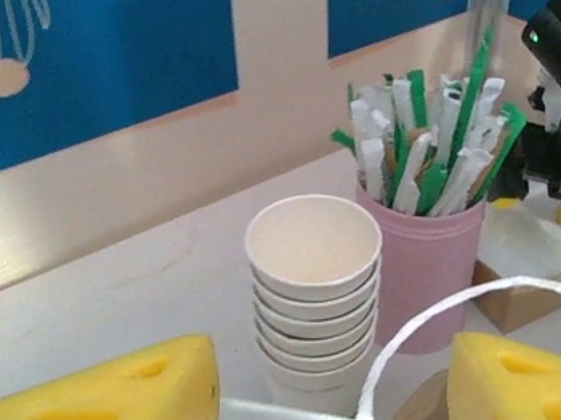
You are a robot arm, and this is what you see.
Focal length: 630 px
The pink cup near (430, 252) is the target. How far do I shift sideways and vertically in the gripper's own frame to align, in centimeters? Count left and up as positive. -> [-8.0, -22.7]
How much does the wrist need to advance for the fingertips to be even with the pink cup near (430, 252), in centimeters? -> 33.4
